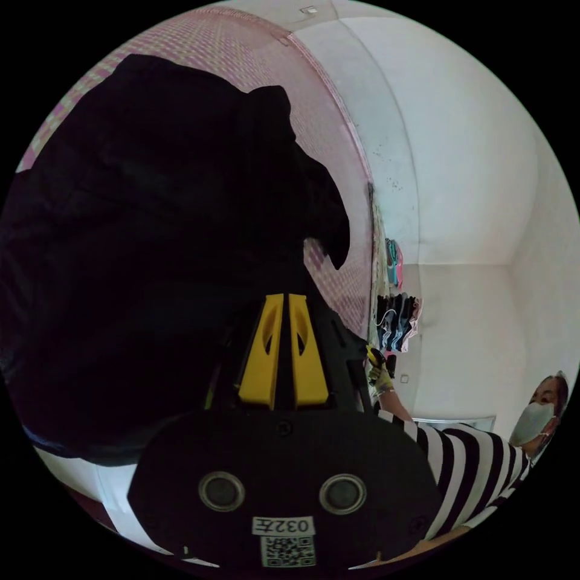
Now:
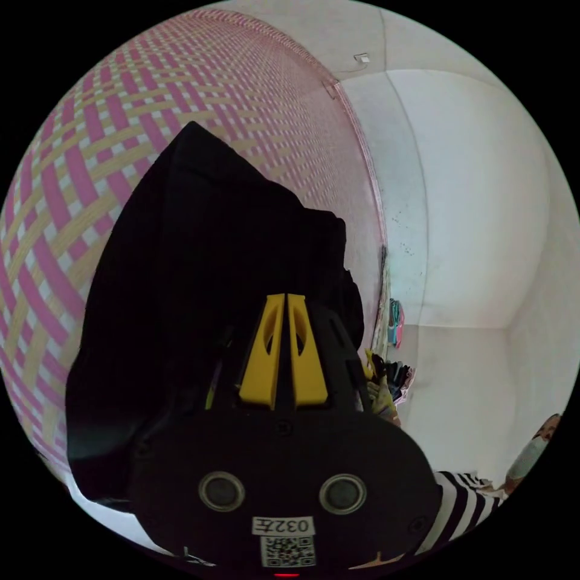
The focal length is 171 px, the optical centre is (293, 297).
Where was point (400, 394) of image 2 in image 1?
[410, 327]
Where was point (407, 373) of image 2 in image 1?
[414, 303]
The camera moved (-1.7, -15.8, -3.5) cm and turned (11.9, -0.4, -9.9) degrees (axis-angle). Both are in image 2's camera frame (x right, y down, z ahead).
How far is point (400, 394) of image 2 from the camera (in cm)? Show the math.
Same point in image 1: (410, 327)
Lens distortion: too large to triangulate
Estimated depth ≈ 91.9 cm
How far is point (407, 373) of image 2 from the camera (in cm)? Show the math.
Same point in image 1: (414, 303)
Lens distortion: too large to triangulate
Estimated depth ≈ 96.3 cm
